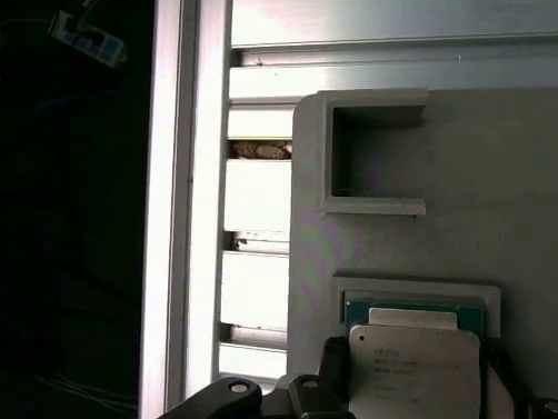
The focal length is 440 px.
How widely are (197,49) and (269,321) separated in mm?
119

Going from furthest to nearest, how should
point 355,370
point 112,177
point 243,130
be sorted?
point 112,177, point 243,130, point 355,370

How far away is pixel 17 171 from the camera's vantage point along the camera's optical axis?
3.652 ft

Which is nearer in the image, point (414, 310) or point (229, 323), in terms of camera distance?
point (414, 310)

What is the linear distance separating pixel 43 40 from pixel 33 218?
18.01 inches

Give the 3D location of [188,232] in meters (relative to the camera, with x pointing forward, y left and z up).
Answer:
(0.189, 0.039, -0.010)

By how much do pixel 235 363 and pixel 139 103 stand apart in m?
0.963

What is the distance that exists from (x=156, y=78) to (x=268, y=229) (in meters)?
0.082

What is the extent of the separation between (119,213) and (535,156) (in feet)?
3.323

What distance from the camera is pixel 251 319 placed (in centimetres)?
18.4

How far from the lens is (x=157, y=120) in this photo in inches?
7.40

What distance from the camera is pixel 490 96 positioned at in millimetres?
159

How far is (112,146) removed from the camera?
41.43 inches

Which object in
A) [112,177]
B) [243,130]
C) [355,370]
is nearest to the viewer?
[355,370]

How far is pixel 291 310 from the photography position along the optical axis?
0.570 feet

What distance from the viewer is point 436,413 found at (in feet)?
0.460

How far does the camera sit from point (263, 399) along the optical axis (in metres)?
0.120

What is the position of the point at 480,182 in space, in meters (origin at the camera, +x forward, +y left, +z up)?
(0.159, -0.072, 0.010)

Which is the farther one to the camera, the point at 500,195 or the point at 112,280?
the point at 112,280

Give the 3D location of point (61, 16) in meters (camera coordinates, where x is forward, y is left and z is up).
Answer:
(1.077, 0.552, 0.491)

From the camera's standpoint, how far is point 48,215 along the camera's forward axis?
1.093 m

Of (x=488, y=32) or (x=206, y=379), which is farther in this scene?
(x=206, y=379)

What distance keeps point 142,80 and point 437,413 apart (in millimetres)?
1040
